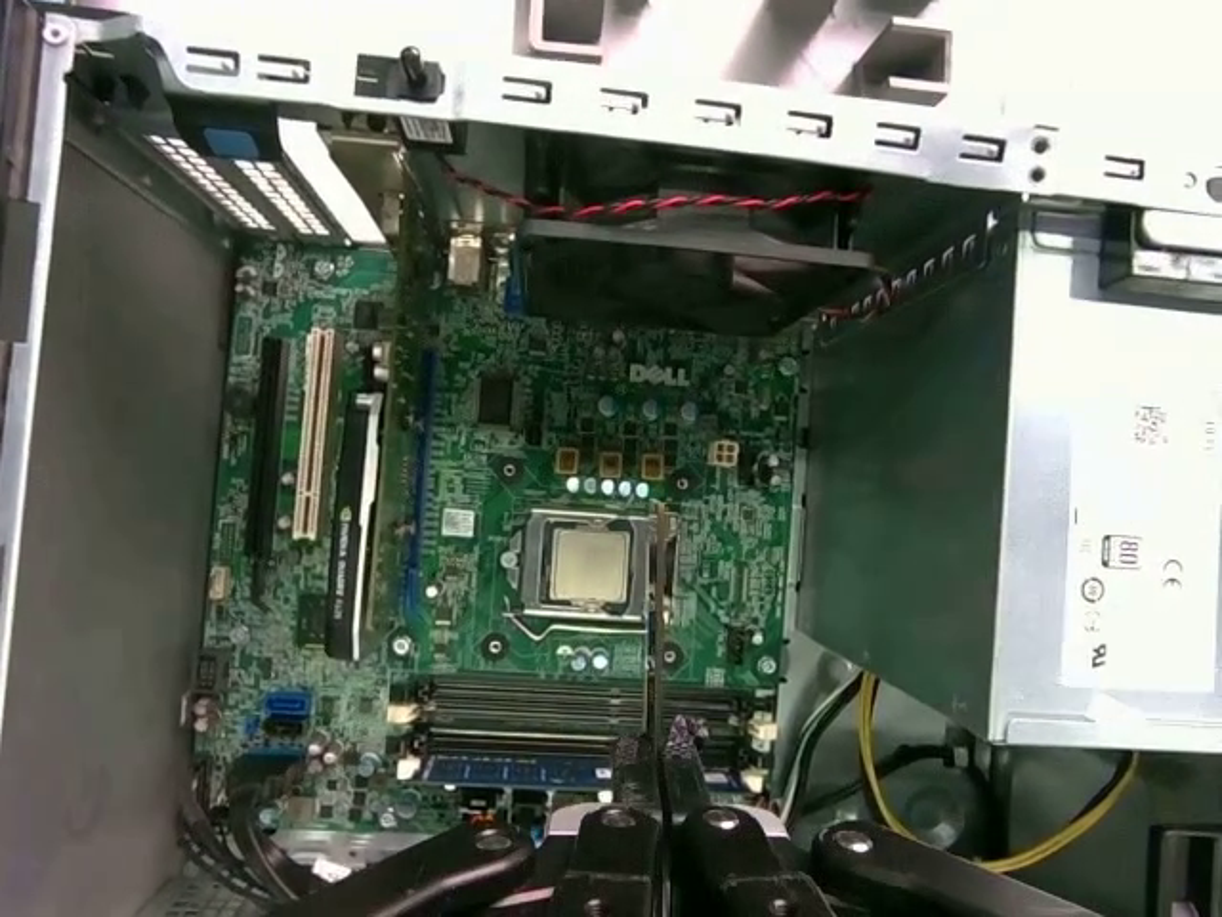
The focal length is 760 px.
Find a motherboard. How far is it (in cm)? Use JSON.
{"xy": [451, 463], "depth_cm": 32.3}
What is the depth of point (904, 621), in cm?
24.5
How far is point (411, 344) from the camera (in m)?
0.28
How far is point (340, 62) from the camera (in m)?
0.17
